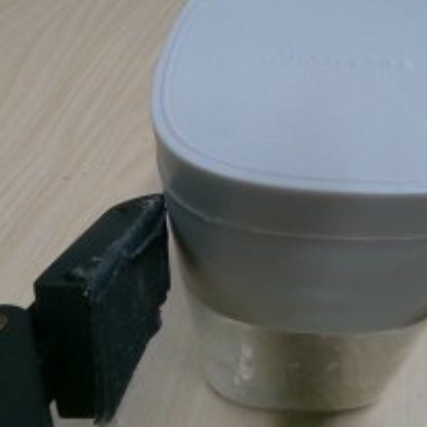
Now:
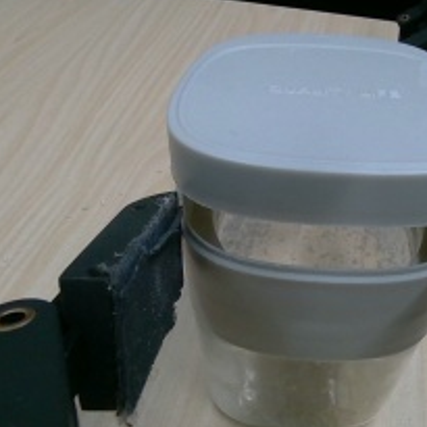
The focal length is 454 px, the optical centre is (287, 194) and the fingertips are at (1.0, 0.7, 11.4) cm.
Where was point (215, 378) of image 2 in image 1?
[208, 355]
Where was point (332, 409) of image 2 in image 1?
[336, 387]
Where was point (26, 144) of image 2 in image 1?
[1, 111]
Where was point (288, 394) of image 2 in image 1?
[289, 372]
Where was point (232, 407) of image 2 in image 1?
[227, 386]
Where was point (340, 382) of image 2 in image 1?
[348, 357]
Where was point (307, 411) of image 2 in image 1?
[309, 390]
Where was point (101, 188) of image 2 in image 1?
[83, 156]
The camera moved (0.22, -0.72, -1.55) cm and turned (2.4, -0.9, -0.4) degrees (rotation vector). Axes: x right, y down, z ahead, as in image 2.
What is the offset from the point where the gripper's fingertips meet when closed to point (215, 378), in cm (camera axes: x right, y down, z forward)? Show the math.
In image 1: (208, 355)
Lens distortion: small
With the camera's turn undone = (208, 355) rotated by (-2.4, 0.9, 0.4) degrees = (213, 376)
Disparity in x = 213 − 215 = -2 px, too small to triangulate
Depth ≈ 15.2 cm
Right of the camera = (x − centre x) × depth ÷ focal length = (215 − 287) × 15.2 ÷ 454 = -2.4 cm
Down from the camera = (y − centre y) × depth ÷ focal length = (378 − 194) × 15.2 ÷ 454 = 6.2 cm
Offset = (right, down, depth) − fingertips = (-2.4, 6.2, 15.2) − (1.0, 0.7, 11.4) = (-3.4, 5.5, 3.8) cm
Between the fingers? no
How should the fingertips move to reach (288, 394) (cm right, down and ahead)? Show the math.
In image 1: (289, 372)
Lens distortion: small
With the camera's turn undone = (289, 372) rotated by (-2.4, 0.9, 0.4) degrees = (295, 394)
Disparity in x = 295 − 288 = 7 px, too small to triangulate
Depth ≈ 13.7 cm
Right of the camera = (x − centre x) × depth ÷ focal length = (288 − 287) × 13.7 ÷ 454 = 0.0 cm
Down from the camera = (y − centre y) × depth ÷ focal length = (394 − 194) × 13.7 ÷ 454 = 6.0 cm
Offset = (right, down, depth) − fingertips = (0.0, 6.0, 13.7) − (1.0, 0.7, 11.4) = (-1.0, 5.3, 2.3) cm
Between the fingers? no
